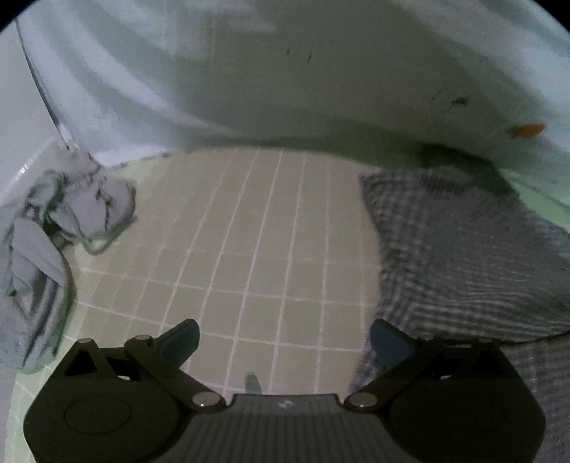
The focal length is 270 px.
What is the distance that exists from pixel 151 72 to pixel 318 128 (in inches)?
10.79

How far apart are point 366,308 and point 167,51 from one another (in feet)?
1.353

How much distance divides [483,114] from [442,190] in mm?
131

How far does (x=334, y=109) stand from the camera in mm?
320

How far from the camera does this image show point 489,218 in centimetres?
29.7

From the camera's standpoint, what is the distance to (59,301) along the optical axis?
229 mm

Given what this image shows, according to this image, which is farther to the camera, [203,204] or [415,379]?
[203,204]

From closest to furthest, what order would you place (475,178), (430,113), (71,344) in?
(71,344) → (430,113) → (475,178)

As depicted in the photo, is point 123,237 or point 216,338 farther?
point 123,237

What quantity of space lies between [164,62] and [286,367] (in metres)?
0.417

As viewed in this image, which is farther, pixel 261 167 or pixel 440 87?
pixel 261 167

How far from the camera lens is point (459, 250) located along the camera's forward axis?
0.268 m

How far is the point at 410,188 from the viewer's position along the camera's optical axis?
26.0cm

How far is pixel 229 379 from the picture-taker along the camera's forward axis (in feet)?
0.682

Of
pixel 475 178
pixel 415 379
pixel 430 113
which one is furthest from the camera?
pixel 475 178

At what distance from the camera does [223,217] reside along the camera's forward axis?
12.57 inches

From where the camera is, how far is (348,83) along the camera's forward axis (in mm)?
274

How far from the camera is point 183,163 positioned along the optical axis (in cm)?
40.0

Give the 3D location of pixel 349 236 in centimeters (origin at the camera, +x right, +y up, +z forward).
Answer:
(7.5, 2.4, 29.5)

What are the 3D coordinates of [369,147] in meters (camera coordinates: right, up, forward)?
(0.135, 0.173, 0.378)

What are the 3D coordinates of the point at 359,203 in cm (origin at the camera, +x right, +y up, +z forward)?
(9.8, 6.9, 32.6)

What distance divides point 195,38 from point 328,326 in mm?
379
